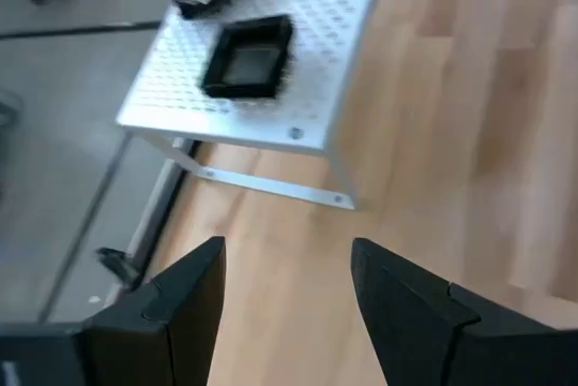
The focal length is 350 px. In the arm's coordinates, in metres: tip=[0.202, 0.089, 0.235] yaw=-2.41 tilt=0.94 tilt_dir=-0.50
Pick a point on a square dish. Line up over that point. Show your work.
Square dish: at (247, 56)
Where the gripper would land: (388, 340)
Offset right in the picture: about -0.050 m
Offset up in the picture: about 0.189 m
Picture right, in the arm's axes = (cos(yaw), sin(yaw)) = (cos(-2.41), sin(-2.41)) = (-0.744, -0.668)
Picture up, in the arm's axes = (-sin(yaw), cos(yaw)) = (0.668, -0.744)
Move = offset right * picture right + offset up * picture up = -0.050 * (-0.744, -0.668) + 0.189 * (0.668, -0.744) = (0.163, -0.107) m
Target = tip + move = (0.202, 0.089) + (0.163, -0.107) = (0.365, -0.018) m
Distance to move = sqrt(0.163^2 + (-0.107)^2) = 0.195 m
Lined up before moving (within 0.02 m)? 0.195 >= 0.02, so no
